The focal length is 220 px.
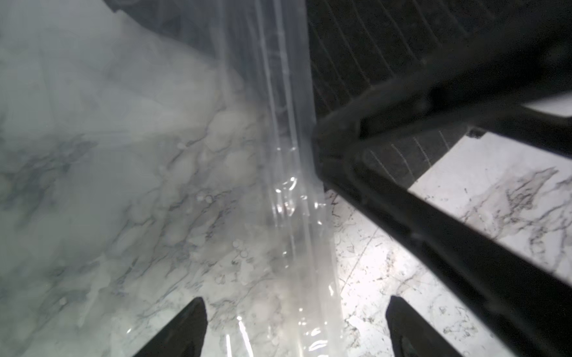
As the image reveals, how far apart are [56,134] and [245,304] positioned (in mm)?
153

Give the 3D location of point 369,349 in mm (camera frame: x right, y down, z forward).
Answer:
(56, 107, 141)

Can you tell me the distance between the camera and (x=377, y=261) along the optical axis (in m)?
0.139

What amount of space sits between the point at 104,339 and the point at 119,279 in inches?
1.46

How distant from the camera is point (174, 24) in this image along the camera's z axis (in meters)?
0.136

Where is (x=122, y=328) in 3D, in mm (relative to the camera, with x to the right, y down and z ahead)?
(-104, 90, 140)

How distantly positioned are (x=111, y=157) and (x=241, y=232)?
0.091 m

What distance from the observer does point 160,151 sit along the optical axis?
0.138 meters

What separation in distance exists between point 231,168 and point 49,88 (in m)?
0.118

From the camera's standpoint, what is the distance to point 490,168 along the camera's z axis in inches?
5.49

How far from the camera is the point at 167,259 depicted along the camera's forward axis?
0.140 m

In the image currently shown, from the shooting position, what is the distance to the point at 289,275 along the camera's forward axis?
14.0 cm

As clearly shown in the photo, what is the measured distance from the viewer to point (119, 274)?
5.51 inches

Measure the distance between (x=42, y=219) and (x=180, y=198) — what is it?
0.277 feet

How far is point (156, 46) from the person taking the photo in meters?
0.137

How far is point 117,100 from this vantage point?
0.138m

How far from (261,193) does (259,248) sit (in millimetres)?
33

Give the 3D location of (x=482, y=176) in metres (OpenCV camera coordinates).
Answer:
(0.131, -0.001, 0.139)
